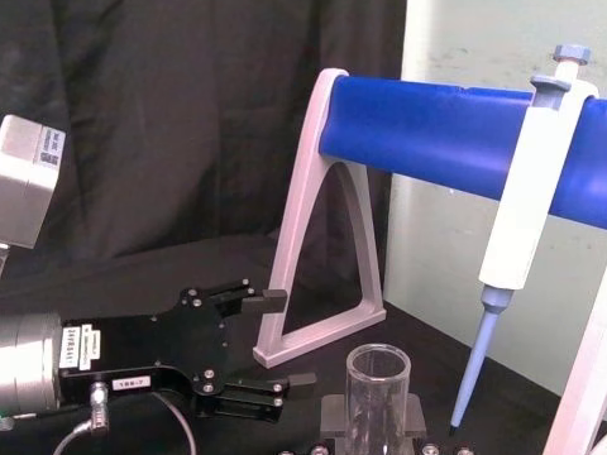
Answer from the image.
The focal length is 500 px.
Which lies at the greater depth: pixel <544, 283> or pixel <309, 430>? pixel <544, 283>
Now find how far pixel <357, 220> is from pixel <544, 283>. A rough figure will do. 0.42 m
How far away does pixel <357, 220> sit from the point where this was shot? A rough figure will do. 0.52 m
